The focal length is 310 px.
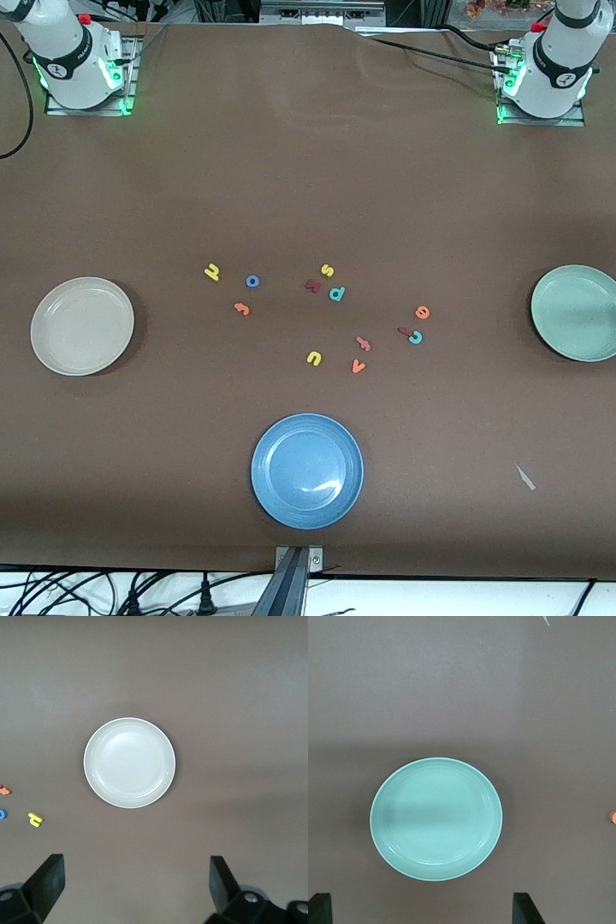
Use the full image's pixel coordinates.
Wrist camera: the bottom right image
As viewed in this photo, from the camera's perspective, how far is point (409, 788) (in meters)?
0.460

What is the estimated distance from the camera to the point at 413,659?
428 millimetres

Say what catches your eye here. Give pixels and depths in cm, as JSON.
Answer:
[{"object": "green plate", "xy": [436, 819], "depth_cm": 47.6}]

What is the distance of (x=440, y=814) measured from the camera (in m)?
0.475

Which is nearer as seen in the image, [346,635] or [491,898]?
[346,635]

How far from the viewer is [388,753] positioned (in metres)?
0.449

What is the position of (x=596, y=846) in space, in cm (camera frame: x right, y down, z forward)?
(22.9, 13.0, 53.6)

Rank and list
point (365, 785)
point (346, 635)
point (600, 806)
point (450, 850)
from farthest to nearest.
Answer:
1. point (600, 806)
2. point (450, 850)
3. point (365, 785)
4. point (346, 635)

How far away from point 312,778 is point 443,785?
0.631 feet

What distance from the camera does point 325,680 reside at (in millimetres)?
414

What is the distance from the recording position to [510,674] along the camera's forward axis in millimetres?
453

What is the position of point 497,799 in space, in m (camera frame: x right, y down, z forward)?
(0.053, 0.044, 0.461)

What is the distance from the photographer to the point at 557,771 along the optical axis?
0.497 meters

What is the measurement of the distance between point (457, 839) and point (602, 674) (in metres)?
0.330

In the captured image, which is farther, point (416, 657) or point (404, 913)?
point (404, 913)

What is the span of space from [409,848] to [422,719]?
198 mm

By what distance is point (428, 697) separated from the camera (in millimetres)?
441

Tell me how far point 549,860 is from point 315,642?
19.17 inches
